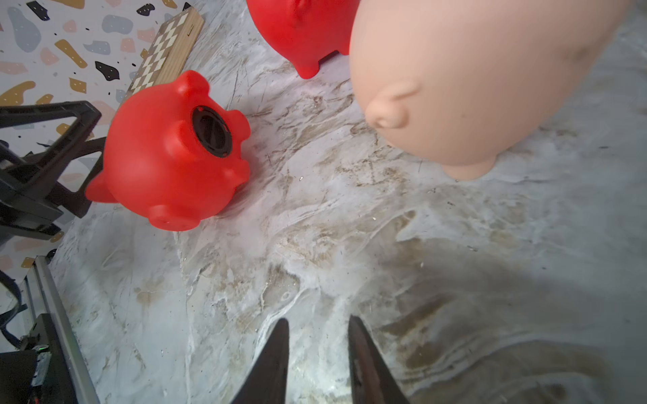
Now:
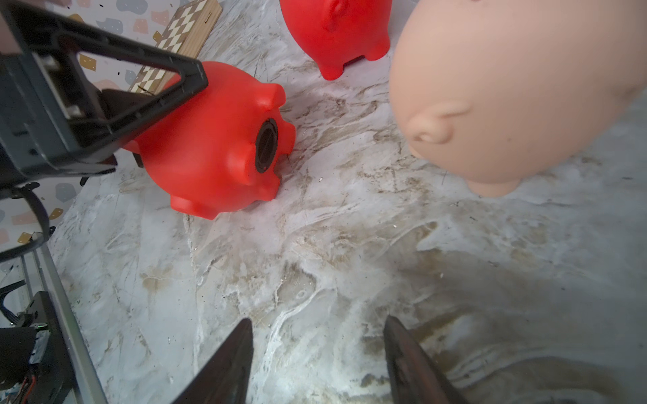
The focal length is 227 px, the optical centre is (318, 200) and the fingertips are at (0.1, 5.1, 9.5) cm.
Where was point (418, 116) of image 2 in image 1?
[373, 101]
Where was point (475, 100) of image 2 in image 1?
[423, 78]
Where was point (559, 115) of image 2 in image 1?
[510, 83]
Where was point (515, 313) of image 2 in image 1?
[497, 298]
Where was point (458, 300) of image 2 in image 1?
[439, 288]
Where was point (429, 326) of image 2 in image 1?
[411, 318]
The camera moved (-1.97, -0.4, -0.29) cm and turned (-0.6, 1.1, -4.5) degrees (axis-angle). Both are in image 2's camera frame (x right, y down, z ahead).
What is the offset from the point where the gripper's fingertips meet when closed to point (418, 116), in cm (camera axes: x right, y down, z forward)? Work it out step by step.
In image 1: (373, 101)
Lens distortion: small
Corrected for the turn = (373, 101) rotated by (0.6, -1.1, 4.5) degrees = (376, 103)
Parallax in x = 376 − 418 = -42 px
Pixels from centre = 376 − 318 = 58 px
Depth = (focal length × move right − pixels from centre × move ahead) ÷ parallax = (227 × (-1.97) − 58 × (-0.29)) ÷ (-42) = (-447.19 − (-16.82)) ÷ (-42) = -430.37 ÷ (-42) = 10.2 cm
Right of the camera ≈ 4.5 cm
Down from the camera ≈ -3.5 cm
Offset = (right, down, depth) − fingertips = (4.5, -3.5, 10.2) − (0.1, 5.1, 9.5) = (4.4, -8.6, 0.7) cm
Between the fingers? no
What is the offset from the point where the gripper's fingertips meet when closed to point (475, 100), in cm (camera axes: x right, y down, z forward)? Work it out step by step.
In image 1: (423, 78)
Lens distortion: small
Corrected for the turn = (423, 78) rotated by (0.6, -1.1, 4.5) degrees = (428, 84)
Parallax in x = 428 − 475 = -47 px
Pixels from centre = 428 − 318 = 110 px
Depth = (focal length × move right − pixels from centre × move ahead) ÷ parallax = (227 × (-1.97) − 110 × (-0.29)) ÷ (-47) = (-447.19 − (-31.9)) ÷ (-47) = -415.29 ÷ (-47) = 8.8 cm
Right of the camera ≈ 6.1 cm
Down from the camera ≈ -3.6 cm
Offset = (right, down, depth) − fingertips = (6.1, -3.6, 8.8) − (0.1, 5.1, 9.5) = (6.0, -8.7, -0.7) cm
Between the fingers? no
